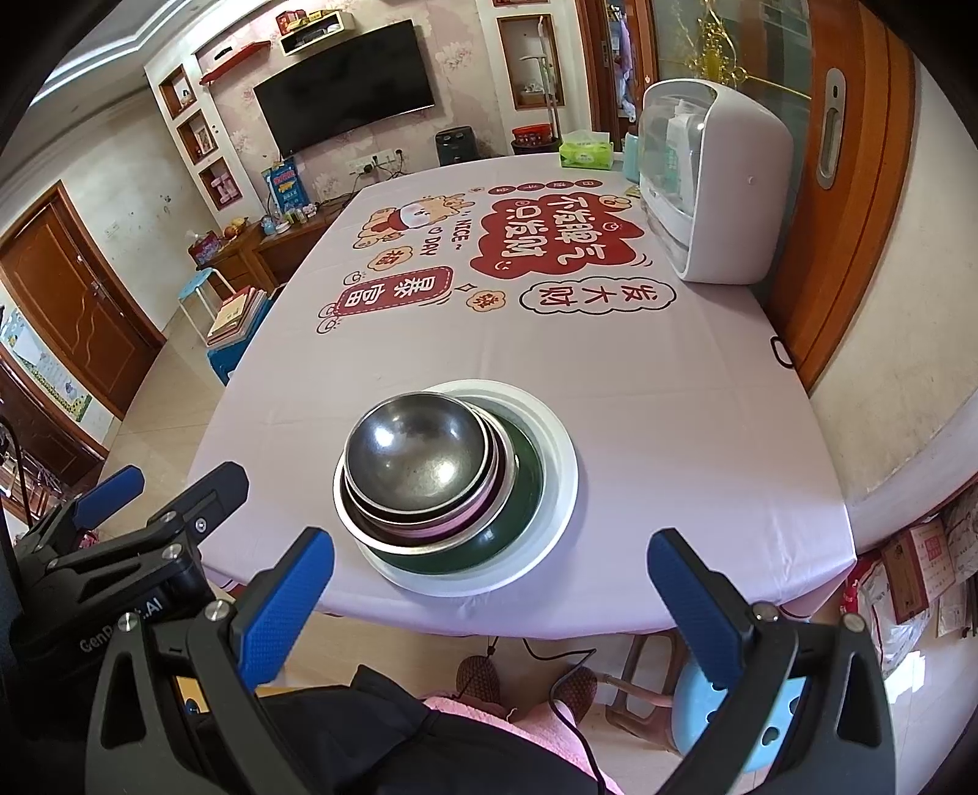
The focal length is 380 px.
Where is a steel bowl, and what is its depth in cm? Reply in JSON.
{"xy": [415, 454], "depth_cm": 27.4}
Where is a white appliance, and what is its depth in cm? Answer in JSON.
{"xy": [714, 156], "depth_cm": 28.4}
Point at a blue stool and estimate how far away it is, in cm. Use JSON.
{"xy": [195, 285], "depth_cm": 172.7}
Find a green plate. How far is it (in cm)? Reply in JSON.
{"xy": [518, 512], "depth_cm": 28.3}
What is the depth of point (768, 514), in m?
0.28
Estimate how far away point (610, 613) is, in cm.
26.7
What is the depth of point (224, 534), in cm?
36.9
